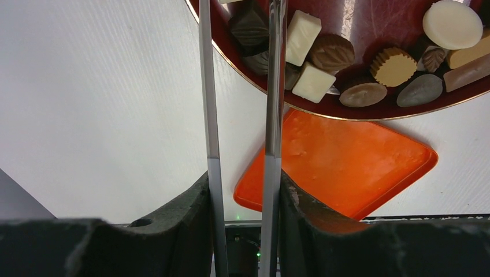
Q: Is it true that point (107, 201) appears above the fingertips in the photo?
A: No.
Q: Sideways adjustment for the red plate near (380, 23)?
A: Right by 10.2 cm.
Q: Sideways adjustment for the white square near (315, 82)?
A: Right by 5.7 cm.
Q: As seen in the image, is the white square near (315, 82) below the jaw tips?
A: No.
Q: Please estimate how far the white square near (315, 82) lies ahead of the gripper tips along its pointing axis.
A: 8.4 cm.
